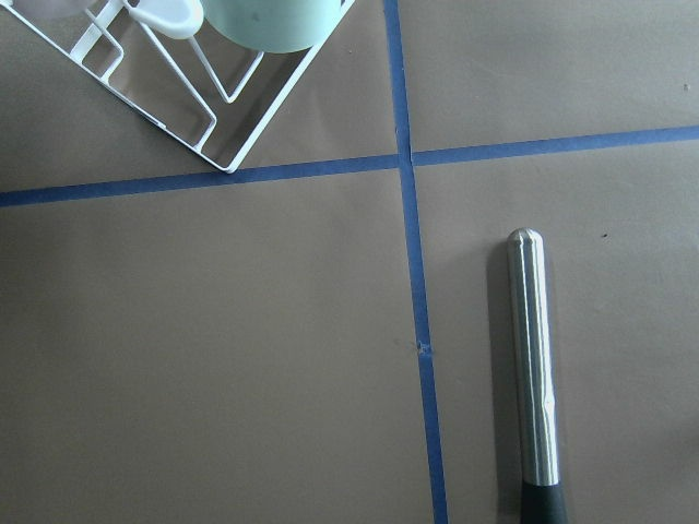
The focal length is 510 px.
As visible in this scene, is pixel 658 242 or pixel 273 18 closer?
pixel 273 18

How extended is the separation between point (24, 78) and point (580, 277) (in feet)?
1.346

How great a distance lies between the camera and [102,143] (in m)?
0.349

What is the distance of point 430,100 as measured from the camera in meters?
0.354

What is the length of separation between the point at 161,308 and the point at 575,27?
35.0cm

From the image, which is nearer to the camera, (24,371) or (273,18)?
(273,18)

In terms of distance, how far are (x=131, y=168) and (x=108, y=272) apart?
0.240 feet

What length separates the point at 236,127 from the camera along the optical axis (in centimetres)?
35.0

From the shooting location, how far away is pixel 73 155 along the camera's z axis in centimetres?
34.9

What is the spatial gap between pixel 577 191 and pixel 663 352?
131 millimetres

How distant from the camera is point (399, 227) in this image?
35.5 centimetres

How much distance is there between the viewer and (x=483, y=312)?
358mm

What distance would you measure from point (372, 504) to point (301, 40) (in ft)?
0.994

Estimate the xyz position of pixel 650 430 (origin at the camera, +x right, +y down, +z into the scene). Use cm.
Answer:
(21.5, 11.9, 36.2)

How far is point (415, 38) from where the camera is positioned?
353 millimetres

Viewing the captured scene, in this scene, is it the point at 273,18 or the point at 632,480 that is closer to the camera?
the point at 273,18

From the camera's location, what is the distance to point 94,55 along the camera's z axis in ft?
1.131

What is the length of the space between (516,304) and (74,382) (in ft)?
1.011

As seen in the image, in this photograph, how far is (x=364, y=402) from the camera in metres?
0.357

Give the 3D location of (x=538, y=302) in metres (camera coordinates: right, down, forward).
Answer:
(0.127, 0.025, 0.341)

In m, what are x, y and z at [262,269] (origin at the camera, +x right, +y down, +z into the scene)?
(-0.061, 0.003, 0.353)
